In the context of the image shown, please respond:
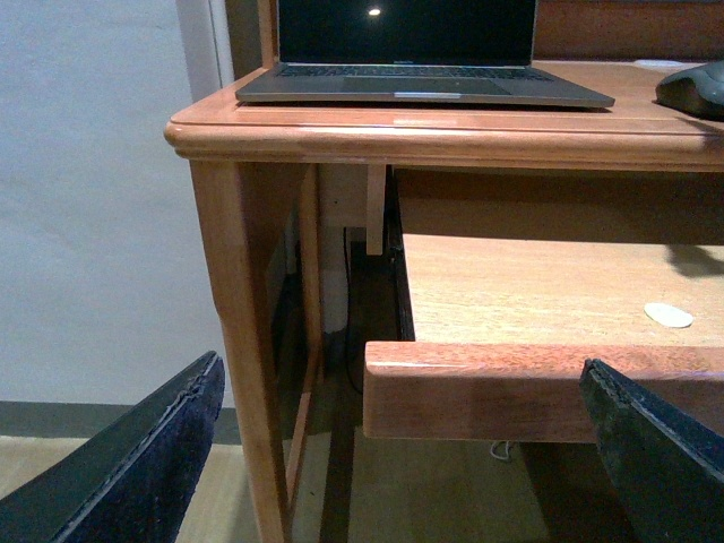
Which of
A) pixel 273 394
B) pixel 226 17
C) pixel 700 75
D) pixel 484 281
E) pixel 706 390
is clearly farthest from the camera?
pixel 226 17

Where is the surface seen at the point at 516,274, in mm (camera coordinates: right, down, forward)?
(100, -2, 293)

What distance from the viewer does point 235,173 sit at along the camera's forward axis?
32.3cm

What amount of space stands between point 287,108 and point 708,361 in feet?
0.995

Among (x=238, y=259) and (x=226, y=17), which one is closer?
(x=238, y=259)

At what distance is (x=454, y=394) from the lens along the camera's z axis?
0.196 meters

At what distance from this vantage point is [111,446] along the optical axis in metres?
0.070

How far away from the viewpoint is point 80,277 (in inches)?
27.72

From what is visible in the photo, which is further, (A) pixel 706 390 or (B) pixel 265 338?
(B) pixel 265 338

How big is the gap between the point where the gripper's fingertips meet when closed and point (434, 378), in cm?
9.6

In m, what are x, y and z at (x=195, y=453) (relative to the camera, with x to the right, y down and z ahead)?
(-0.032, 0.034, 0.087)

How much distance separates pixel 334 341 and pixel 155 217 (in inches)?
22.15

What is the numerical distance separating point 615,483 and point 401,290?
194 mm

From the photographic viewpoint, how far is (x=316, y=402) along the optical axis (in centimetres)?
104.0

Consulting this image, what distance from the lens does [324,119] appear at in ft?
1.034

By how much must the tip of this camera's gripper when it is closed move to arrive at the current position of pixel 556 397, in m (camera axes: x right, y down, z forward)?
(0.076, 0.031, 0.094)

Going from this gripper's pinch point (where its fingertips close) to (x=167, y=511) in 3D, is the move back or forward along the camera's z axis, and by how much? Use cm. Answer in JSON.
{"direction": "back", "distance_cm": 2.3}

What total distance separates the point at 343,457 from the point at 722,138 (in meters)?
0.829

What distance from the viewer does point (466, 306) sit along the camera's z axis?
0.260m

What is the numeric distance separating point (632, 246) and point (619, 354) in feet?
0.556

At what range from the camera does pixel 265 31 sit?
1.720ft

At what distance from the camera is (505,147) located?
301 mm

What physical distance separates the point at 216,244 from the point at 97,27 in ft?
1.233

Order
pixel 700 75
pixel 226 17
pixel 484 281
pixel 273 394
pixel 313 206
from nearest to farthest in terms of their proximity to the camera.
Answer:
pixel 484 281 < pixel 700 75 < pixel 273 394 < pixel 226 17 < pixel 313 206

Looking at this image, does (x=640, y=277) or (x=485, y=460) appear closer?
(x=640, y=277)

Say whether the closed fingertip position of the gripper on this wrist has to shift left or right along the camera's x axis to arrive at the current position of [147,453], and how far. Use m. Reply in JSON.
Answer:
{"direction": "left", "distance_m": 0.043}

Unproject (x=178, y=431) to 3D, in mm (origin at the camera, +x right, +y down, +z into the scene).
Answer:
(-32, 27, 79)
